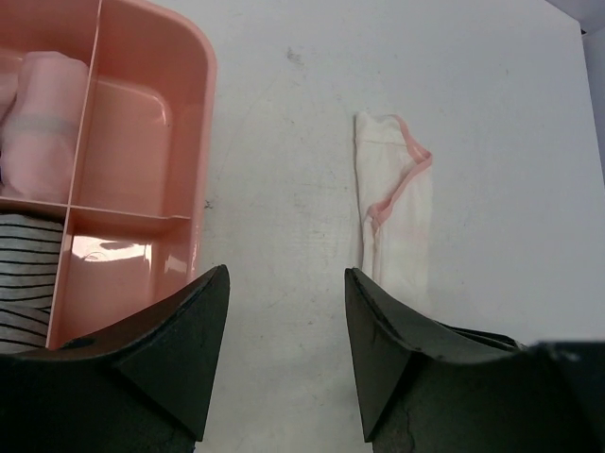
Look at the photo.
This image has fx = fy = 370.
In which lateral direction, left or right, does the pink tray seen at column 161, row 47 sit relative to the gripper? Going by the photo, left.
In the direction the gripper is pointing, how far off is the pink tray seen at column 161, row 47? About 15.2 cm along the axis.
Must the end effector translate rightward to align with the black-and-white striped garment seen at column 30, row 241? No
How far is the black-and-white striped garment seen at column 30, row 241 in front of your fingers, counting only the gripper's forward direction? 2.7 cm along the approach axis.
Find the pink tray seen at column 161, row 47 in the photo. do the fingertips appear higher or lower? The fingertips are lower in the photo.
